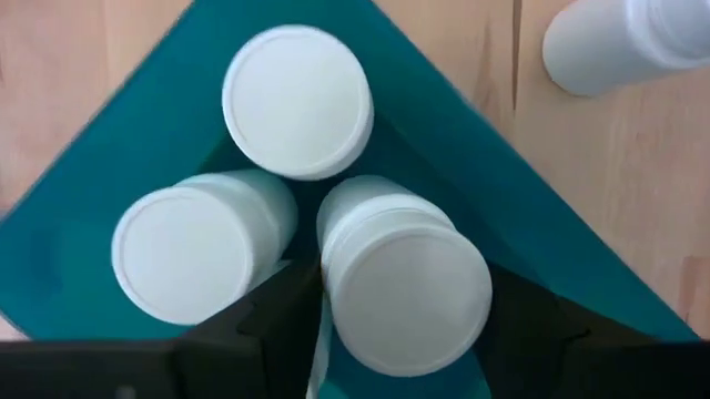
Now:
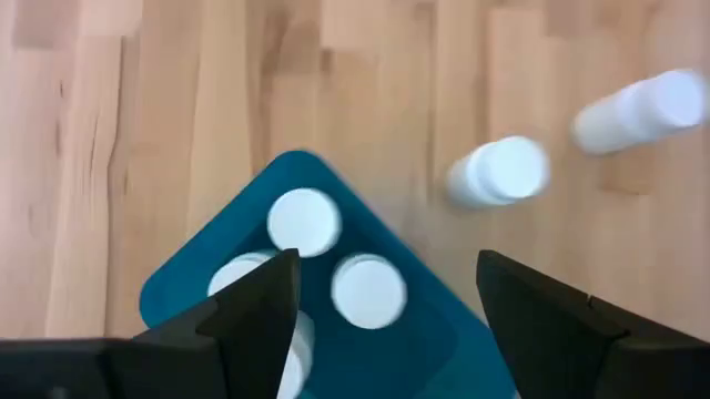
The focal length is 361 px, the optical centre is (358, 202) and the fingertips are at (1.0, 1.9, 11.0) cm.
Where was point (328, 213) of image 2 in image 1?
[353, 83]
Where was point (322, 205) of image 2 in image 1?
[338, 64]
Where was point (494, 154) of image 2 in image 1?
out of view
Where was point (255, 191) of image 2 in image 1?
[194, 36]
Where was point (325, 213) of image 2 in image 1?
[346, 84]
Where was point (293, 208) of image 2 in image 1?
[274, 77]
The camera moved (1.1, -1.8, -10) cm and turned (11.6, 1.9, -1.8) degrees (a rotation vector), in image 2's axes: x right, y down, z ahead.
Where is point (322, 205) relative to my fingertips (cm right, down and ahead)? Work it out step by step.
In image 1: (338, 64)
Lens distortion: small
With the camera's turn undone = (338, 64) rotated by (-11.6, -1.9, 1.8) degrees = (330, 142)
Parallax in y = 142 - 205 = -63 px
Pixels from centre = 142 - 202 = -60 px
Depth = (focal length * move down - pixels from centre * move ahead) / parallax = (361 * (-1.8) - (-60) * (-10)) / (-63) = (-649.8 - 600) / (-63) = -1249.8 / (-63) = 19.8 cm
Right of the camera = (x - centre x) * depth / focal length = (322 - 358) * 19.8 / 361 = -2.0 cm
Down from the camera = (y - centre y) * depth / focal length = (205 - 202) * 19.8 / 361 = 0.2 cm
From the fingertips = (right, down, depth) - fingertips = (-2.0, 0.2, 19.8) - (1.0, 1.9, 11.0) = (-3.0, -1.7, 8.8) cm
Would the fingertips close on that exact spot? no
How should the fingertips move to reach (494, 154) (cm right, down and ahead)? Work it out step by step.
In image 1: out of view, so can't triangulate
Estimated depth ≈ 20.0 cm
Right of the camera = (x - centre x) * depth / focal length = (494 - 358) * 20.0 / 361 = 7.5 cm
Down from the camera = (y - centre y) * depth / focal length = (154 - 202) * 20.0 / 361 = -2.7 cm
From the fingertips = (right, down, depth) - fingertips = (7.5, -2.7, 20.0) - (1.0, 1.9, 11.0) = (6.5, -4.6, 9.0) cm
Would the fingertips close on that exact spot? no
